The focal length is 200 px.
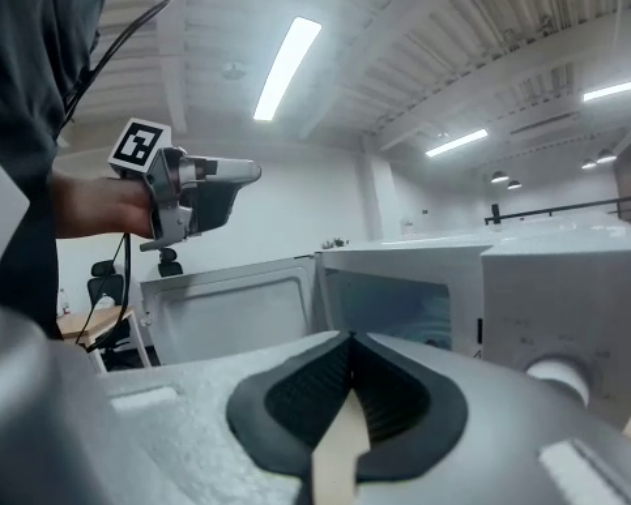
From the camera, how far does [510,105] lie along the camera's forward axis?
1754 millimetres

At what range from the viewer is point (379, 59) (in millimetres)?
1463

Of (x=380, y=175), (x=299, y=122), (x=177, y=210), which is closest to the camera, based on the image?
(x=177, y=210)

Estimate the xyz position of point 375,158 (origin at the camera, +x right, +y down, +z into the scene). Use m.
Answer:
(1.014, -1.649, 3.108)

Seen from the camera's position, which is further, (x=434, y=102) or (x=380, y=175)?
(x=380, y=175)

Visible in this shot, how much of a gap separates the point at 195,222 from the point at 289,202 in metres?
2.572

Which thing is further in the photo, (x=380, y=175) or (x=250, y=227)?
(x=380, y=175)

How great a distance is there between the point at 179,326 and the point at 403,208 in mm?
3952

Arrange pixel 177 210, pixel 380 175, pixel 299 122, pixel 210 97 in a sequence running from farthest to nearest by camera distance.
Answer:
pixel 380 175
pixel 299 122
pixel 210 97
pixel 177 210

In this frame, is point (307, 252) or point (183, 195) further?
point (307, 252)

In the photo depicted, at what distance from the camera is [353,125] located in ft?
9.336

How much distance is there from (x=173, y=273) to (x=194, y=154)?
1454mm

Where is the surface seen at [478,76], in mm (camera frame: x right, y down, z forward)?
(1858, -2119, 1317)

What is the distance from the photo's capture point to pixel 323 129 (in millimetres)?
2916

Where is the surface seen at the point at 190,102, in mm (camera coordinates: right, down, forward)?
(-1580, -1729, 1854)

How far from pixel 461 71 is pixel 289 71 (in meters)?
2.132

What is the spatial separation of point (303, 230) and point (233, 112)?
1889 mm

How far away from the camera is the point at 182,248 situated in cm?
223.1

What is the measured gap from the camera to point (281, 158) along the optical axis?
267.5cm

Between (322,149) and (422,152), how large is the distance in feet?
8.348

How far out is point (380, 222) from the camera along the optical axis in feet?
10.236

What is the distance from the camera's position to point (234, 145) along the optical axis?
240.1cm

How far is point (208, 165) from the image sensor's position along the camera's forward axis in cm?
23.1
